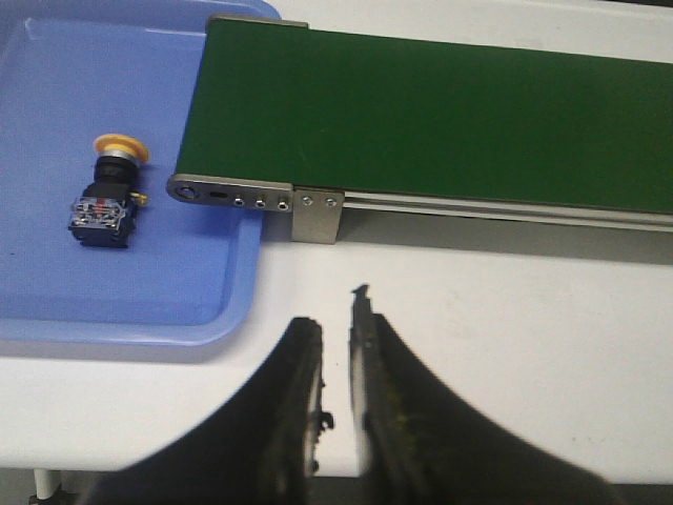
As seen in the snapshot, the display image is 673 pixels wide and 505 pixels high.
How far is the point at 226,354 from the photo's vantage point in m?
0.342

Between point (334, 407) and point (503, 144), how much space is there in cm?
21.6

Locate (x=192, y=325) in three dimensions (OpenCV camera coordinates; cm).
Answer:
(-9.0, 6.0, 32.2)

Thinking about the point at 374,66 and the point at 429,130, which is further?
the point at 374,66

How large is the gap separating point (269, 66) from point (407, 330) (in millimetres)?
219

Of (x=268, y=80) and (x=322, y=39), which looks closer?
(x=268, y=80)

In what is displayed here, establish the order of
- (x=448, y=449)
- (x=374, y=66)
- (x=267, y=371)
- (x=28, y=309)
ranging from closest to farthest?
(x=448, y=449), (x=267, y=371), (x=28, y=309), (x=374, y=66)

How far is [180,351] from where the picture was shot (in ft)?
1.114

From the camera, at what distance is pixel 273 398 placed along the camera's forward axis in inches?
3.09

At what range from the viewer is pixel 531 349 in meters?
0.366

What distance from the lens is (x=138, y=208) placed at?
0.389 meters

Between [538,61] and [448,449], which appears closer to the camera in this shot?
[448,449]

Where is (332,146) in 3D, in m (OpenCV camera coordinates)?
(-0.003, -0.057, 0.355)

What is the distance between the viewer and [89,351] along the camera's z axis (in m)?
0.334

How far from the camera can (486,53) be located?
0.415 m

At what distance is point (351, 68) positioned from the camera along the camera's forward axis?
1.292 feet

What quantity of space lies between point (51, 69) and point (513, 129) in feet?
1.270

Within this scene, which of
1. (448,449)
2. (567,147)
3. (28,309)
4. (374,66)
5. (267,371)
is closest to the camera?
(448,449)

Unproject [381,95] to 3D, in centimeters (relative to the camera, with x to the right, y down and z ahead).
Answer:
(3.3, -10.0, 38.4)

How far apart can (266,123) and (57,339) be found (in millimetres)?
189

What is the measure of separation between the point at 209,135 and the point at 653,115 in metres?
0.333

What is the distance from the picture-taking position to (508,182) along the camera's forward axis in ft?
1.158

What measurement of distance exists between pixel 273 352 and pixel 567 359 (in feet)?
1.072
